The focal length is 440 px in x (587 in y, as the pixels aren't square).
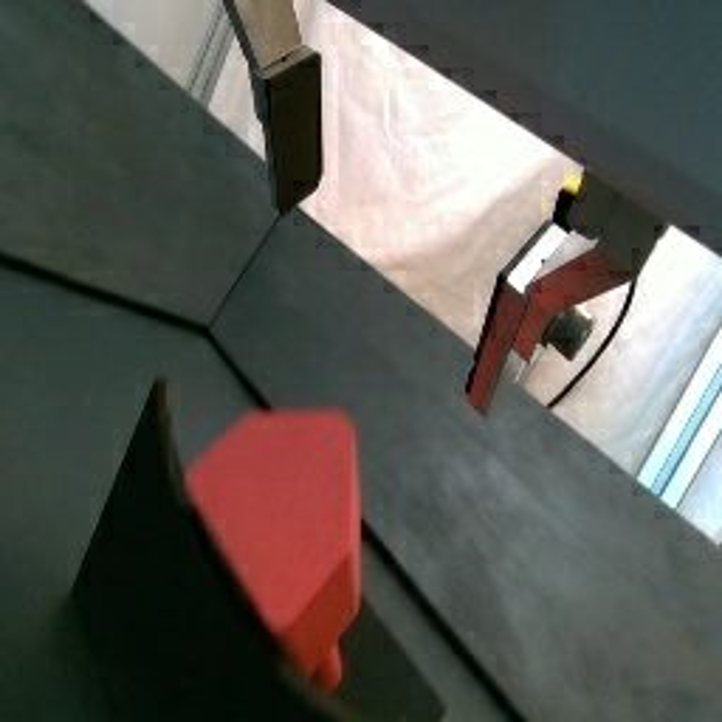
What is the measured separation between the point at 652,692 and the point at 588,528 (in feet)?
0.299

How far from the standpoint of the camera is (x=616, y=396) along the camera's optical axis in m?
0.485

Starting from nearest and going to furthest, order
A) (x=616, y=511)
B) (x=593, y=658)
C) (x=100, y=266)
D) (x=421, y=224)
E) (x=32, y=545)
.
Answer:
(x=32, y=545), (x=593, y=658), (x=616, y=511), (x=100, y=266), (x=421, y=224)

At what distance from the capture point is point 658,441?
438 mm

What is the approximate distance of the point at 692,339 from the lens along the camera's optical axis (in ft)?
1.501

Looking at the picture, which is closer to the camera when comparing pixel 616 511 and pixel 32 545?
pixel 32 545

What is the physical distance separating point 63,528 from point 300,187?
15.2 centimetres

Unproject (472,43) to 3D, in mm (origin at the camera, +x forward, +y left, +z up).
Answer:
(73, -20, 40)

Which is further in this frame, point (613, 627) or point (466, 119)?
point (466, 119)

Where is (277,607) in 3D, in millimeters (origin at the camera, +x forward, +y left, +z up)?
(119, 20, -49)

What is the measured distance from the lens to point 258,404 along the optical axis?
44.0cm

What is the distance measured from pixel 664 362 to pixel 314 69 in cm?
47.8

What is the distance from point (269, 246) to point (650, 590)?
478mm

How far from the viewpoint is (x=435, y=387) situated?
439 mm

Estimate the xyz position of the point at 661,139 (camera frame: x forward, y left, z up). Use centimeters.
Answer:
(5.9, -4.2, 2.3)

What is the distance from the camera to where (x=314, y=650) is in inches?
5.56

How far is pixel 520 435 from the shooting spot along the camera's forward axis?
0.408 m

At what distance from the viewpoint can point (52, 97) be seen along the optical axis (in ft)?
1.210

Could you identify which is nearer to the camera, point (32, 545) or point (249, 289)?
point (32, 545)

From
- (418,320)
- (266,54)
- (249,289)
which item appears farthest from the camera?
(249,289)

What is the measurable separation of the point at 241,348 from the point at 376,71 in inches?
17.30

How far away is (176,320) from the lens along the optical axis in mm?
459

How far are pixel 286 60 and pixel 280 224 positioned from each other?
47.5 cm
